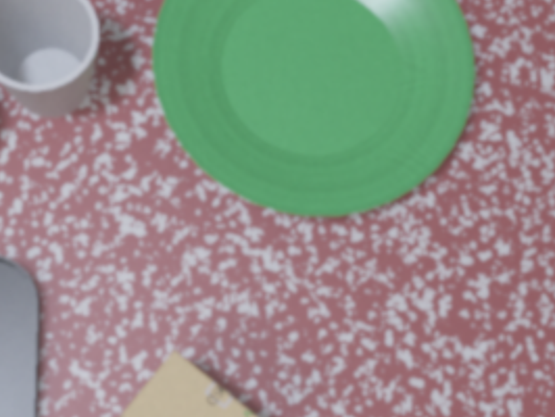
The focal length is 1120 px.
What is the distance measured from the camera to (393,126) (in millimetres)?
744

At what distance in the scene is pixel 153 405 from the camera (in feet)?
2.068

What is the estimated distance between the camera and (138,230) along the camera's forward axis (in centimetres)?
71.9

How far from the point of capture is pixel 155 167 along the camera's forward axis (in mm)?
730

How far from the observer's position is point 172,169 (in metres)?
0.730

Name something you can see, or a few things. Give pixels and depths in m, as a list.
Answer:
- plate (314, 63): 0.752 m

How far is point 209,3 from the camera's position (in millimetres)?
747

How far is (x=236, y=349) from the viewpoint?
0.707 metres

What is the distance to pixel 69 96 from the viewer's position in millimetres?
689
